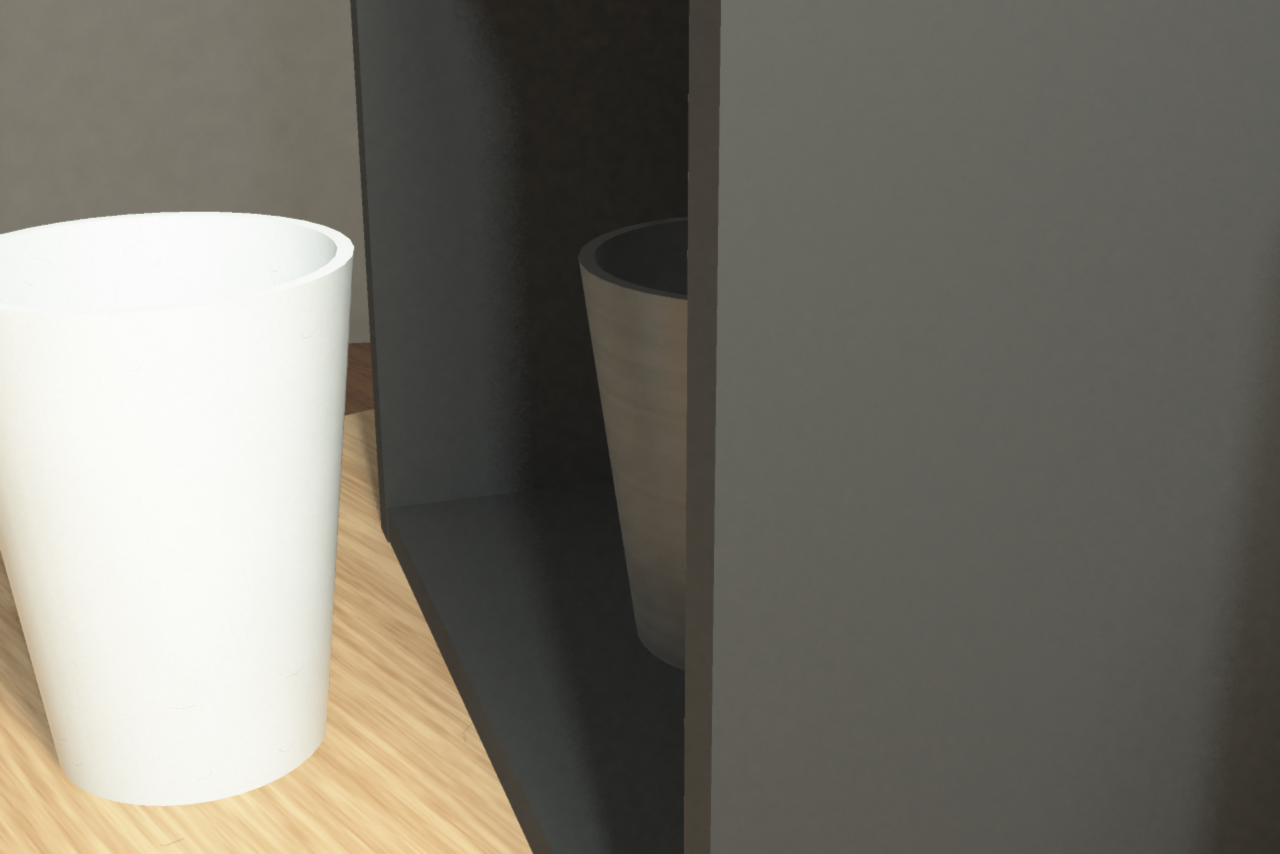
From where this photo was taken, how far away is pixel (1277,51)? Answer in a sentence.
It's 0.191 m away.
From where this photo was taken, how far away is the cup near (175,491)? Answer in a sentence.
It's 0.292 m away.
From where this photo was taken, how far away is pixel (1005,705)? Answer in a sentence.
It's 0.209 m away.
